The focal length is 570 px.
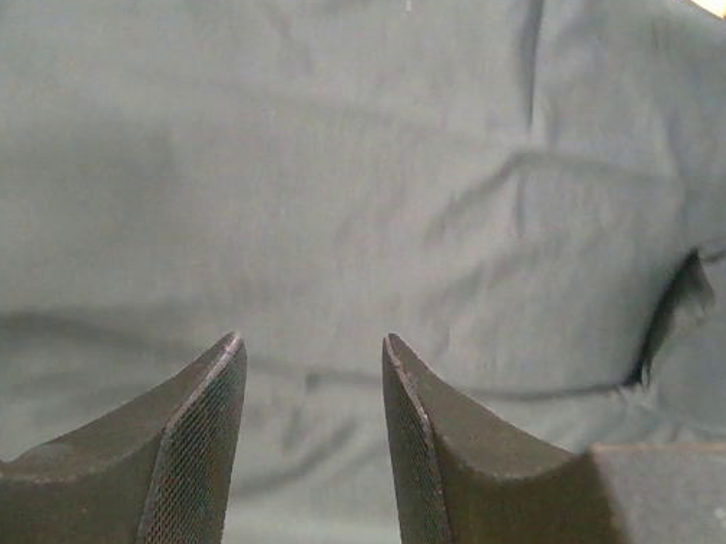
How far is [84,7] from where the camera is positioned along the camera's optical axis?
172 millimetres

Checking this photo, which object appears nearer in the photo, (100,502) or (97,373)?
(100,502)

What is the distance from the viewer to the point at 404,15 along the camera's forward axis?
226 mm

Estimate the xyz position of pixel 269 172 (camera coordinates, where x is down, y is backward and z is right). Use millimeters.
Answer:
(-37, -210, -35)

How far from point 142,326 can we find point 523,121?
0.188 m

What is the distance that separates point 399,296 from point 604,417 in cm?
16.7

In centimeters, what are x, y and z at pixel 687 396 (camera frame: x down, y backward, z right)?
(8.0, -37.0, 20.8)

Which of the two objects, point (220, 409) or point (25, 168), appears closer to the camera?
point (220, 409)

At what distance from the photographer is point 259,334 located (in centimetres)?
22.0

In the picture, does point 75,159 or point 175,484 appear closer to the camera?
point 175,484

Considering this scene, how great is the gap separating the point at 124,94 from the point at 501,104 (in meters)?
0.159

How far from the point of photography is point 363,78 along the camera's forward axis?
222mm

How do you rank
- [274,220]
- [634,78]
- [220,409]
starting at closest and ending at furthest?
[220,409]
[274,220]
[634,78]

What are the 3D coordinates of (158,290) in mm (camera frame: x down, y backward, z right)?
(7, -198, -73)

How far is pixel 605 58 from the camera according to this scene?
0.281 meters

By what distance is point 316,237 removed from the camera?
224 millimetres

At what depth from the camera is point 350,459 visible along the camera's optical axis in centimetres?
25.2

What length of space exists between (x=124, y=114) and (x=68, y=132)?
1.9 centimetres

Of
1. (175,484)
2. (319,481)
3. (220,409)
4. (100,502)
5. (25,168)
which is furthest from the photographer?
(319,481)

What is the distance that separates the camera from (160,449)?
7.5 centimetres

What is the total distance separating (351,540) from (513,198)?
0.177 metres

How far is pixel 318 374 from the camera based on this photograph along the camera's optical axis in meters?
0.236

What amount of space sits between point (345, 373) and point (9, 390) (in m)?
0.126
